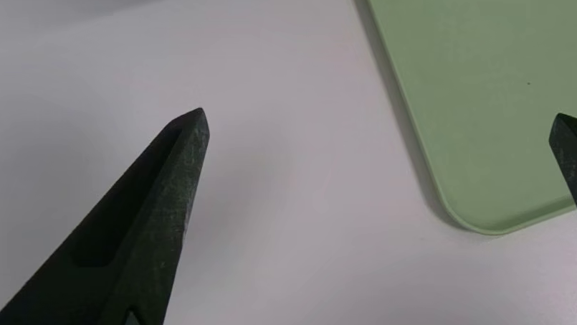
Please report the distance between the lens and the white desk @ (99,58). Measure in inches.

About 12.8 in from the camera.

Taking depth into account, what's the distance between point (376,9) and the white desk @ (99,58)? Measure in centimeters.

It comes to 19.2 cm.

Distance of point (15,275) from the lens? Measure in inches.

That's 12.2 in.

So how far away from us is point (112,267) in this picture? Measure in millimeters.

73 mm from the camera.

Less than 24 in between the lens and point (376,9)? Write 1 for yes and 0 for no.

1

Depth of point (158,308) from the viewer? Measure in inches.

3.5 in or so.

